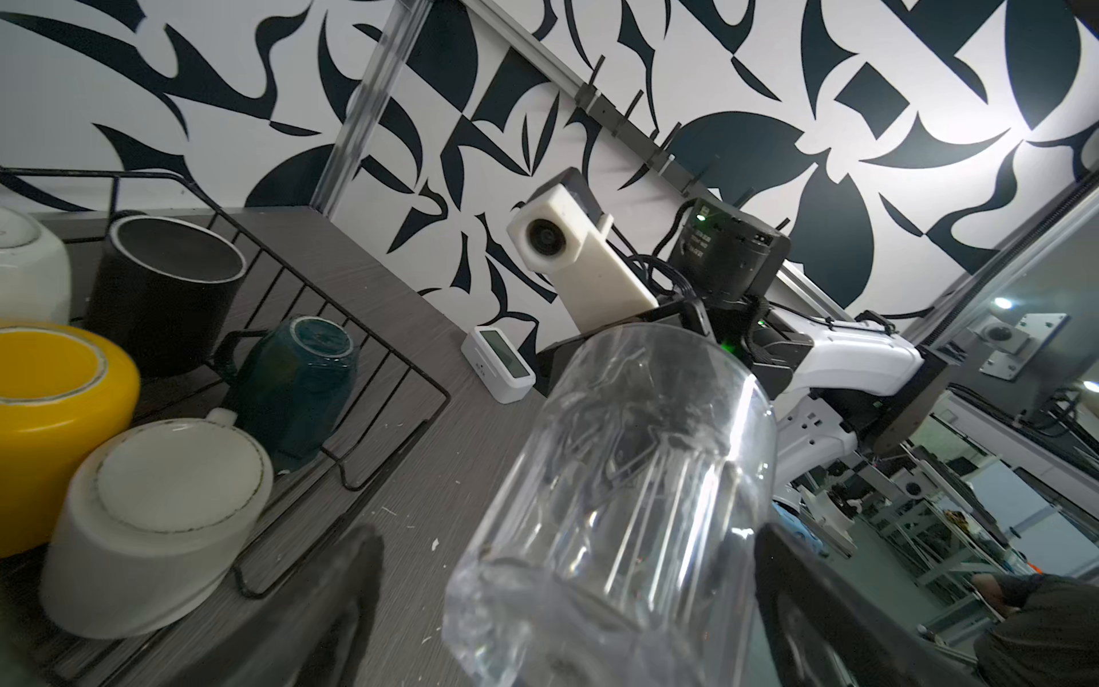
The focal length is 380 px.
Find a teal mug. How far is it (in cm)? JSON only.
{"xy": [292, 382], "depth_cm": 28.8}
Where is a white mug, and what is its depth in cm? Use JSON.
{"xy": [169, 492], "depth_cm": 20.5}
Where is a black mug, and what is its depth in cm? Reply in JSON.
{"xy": [169, 275], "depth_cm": 28.0}
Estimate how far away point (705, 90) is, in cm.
63.4
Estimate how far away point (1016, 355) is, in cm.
61.8
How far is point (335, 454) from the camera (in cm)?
39.6
